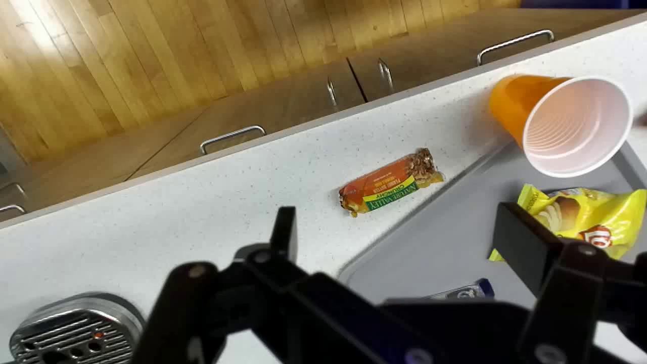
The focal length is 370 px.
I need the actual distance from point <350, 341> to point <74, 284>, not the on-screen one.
About 611 mm
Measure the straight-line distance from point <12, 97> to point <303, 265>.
About 1398 mm
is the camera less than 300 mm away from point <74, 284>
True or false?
False
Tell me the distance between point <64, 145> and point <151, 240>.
About 1161 mm
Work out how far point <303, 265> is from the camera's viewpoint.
About 528 mm
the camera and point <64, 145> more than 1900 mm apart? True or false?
False
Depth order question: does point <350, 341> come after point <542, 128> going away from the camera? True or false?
False
